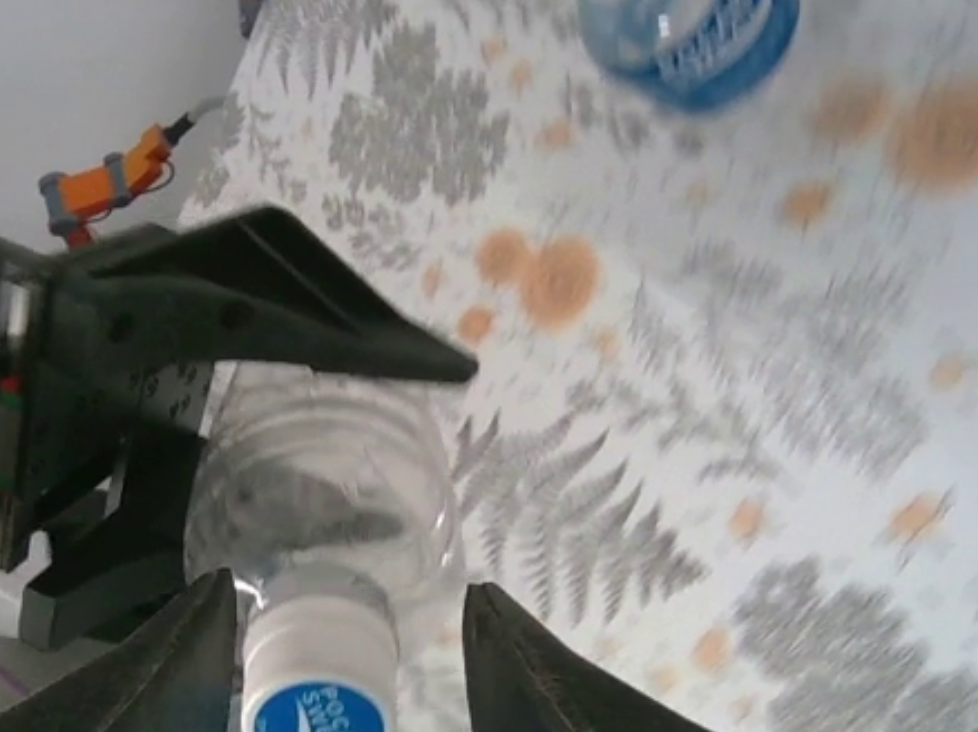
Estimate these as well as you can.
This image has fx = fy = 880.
how far till the fingertips are even with the blue label seen at column 691, row 5
Use cm. Roughly is fine.
21 centimeters

Tell me the sideways offset of the blue label seen at column 691, row 5 relative to the end effector. Use cm. Roughly is fine.
11 centimeters to the right

